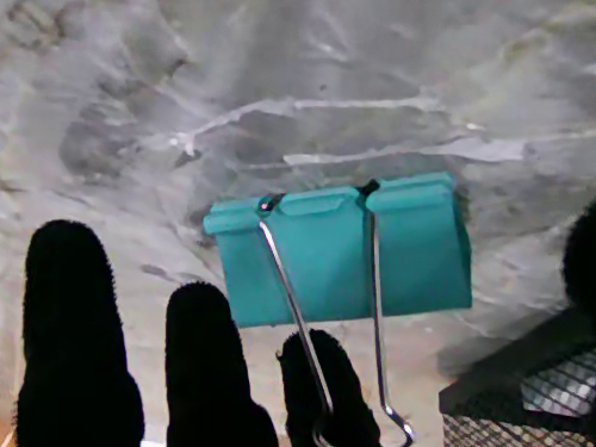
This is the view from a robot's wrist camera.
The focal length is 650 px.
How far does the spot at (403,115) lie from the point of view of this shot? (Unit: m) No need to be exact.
Its depth is about 0.11 meters.
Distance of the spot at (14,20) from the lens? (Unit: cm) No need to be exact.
Roughly 10 centimeters.
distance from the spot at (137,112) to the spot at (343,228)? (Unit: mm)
I'd say 46 millimeters.
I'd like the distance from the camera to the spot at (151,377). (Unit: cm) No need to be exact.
29 centimeters from the camera.
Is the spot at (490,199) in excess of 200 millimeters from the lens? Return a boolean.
False
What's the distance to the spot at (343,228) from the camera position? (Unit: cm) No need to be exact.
Estimated at 13 centimeters.
